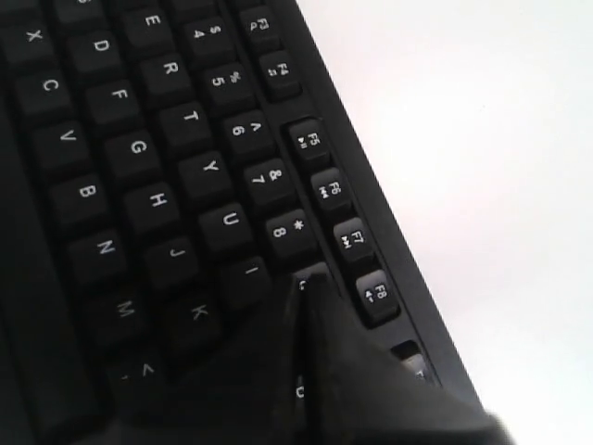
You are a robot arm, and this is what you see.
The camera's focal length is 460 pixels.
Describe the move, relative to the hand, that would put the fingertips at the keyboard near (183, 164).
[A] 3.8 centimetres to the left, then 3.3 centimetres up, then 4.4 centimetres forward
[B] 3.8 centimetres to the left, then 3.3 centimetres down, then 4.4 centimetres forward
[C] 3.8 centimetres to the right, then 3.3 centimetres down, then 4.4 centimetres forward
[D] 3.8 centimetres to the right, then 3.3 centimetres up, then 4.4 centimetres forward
A
